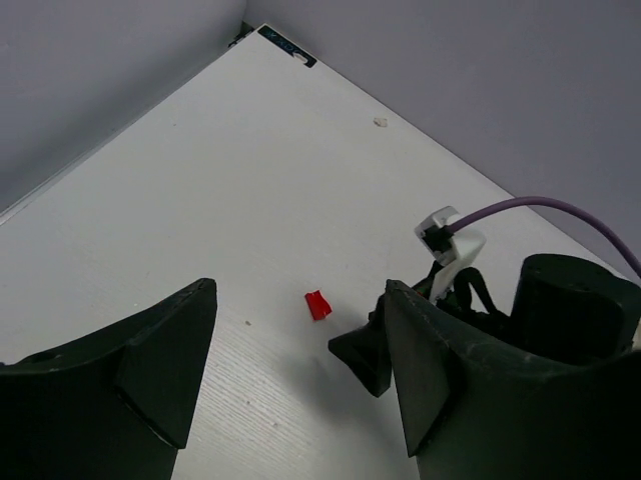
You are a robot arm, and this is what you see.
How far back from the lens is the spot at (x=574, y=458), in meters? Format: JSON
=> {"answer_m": 0.046}
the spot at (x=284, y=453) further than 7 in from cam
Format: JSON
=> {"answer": true}
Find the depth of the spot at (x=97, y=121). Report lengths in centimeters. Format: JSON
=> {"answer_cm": 47.2}
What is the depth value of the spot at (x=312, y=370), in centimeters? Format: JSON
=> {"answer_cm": 42.3}
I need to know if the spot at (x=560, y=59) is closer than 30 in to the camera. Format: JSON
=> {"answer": true}
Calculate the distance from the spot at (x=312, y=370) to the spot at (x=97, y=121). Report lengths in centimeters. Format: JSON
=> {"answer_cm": 39.0}
